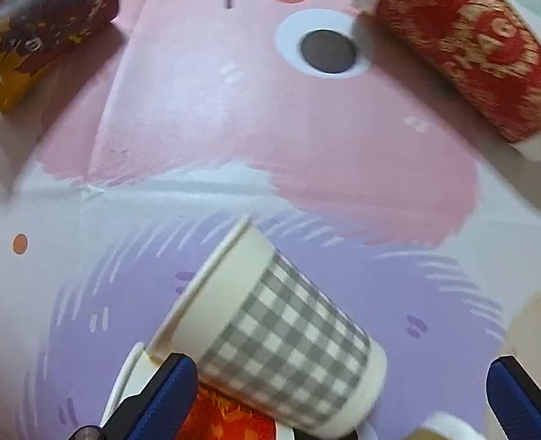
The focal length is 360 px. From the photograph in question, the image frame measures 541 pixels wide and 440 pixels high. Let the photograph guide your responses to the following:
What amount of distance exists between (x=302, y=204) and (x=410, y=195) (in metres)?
0.07

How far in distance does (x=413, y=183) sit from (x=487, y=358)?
129 millimetres

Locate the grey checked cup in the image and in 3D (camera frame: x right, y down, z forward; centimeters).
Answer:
[279, 341], at (0.3, 4.5, 13.1)

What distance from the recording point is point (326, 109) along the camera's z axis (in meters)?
0.23

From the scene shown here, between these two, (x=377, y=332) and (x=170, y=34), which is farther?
(x=170, y=34)

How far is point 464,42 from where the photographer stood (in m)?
0.19

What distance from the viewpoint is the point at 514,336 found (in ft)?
0.66

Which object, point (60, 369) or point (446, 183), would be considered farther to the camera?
point (446, 183)

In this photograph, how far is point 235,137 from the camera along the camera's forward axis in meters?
0.22

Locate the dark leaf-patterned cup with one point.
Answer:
(33, 32)

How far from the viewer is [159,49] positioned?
23.2 centimetres

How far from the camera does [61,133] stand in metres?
0.21

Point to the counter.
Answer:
(30, 185)

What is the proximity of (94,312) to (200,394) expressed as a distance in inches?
3.66

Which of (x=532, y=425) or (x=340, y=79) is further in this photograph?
(x=340, y=79)

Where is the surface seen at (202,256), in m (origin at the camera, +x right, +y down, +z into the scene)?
(-0.039, 0.020, 0.202)

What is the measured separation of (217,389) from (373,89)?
210 millimetres

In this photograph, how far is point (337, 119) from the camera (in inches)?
8.95

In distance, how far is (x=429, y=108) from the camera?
236mm

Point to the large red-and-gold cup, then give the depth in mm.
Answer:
(474,38), 182 mm

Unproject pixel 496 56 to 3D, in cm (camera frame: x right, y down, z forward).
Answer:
(13.5, -10.9, 18.0)
